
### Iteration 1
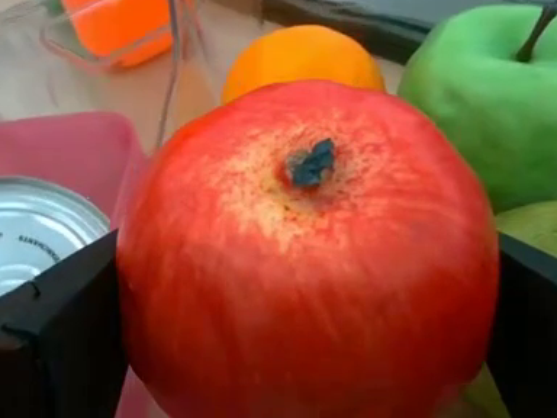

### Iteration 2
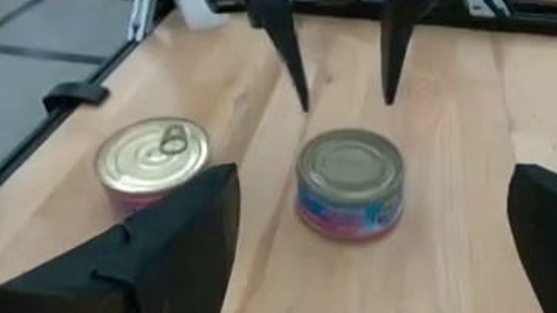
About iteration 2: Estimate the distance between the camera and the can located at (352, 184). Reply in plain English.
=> 34.8 cm or so.
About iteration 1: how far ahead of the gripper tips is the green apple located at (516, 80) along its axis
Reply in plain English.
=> 5.4 cm in the pointing direction.
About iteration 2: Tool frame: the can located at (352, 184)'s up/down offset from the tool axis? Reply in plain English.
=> Nudge it 12.3 cm down.
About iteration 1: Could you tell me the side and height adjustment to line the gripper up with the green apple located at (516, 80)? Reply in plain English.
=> 7.4 cm right and 2.7 cm up, then it's aligned.
